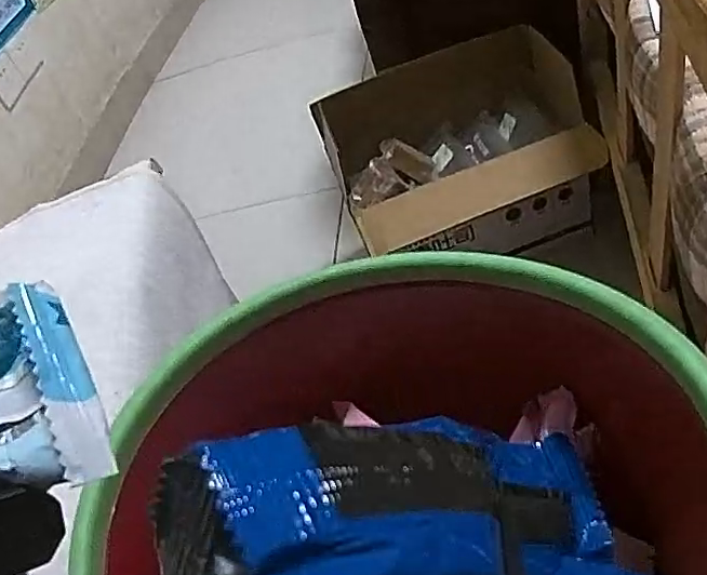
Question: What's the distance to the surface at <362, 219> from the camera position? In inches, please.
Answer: 28.8

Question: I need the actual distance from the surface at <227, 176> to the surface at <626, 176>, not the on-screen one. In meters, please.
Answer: 0.800

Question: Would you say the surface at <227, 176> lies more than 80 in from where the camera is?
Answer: no

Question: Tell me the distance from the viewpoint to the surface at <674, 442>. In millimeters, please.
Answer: 216

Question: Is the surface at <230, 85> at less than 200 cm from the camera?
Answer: yes

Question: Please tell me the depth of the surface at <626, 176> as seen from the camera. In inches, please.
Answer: 24.3

